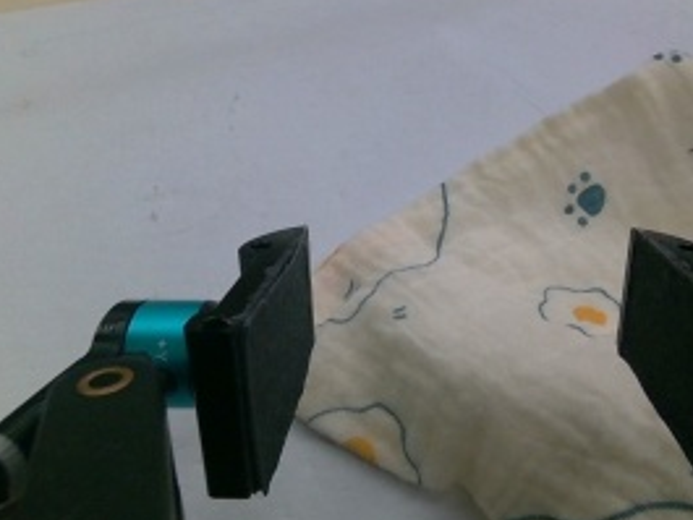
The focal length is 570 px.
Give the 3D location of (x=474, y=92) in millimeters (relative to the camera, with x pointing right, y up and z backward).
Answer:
(53, 69, -228)

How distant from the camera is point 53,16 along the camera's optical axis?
249 mm

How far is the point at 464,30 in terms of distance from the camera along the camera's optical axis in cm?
25.9

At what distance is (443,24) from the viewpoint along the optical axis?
26.1 cm

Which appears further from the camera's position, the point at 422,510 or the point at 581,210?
the point at 581,210

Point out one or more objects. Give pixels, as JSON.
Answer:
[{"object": "cloth", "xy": [589, 361]}]

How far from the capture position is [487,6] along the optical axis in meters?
0.274

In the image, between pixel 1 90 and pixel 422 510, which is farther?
pixel 1 90

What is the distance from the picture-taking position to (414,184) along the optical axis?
0.194m

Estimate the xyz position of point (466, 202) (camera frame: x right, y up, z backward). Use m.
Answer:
(0.040, 0.019, -0.185)

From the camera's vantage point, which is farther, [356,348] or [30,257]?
[30,257]

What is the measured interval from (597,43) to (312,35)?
0.446ft

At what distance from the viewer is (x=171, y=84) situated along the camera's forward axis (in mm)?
224

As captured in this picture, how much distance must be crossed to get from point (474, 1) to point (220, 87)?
0.459 ft

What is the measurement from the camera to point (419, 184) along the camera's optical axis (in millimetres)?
194

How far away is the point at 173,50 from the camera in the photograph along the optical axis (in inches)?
9.34

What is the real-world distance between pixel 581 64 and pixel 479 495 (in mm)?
203

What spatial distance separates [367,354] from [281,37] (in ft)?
0.532
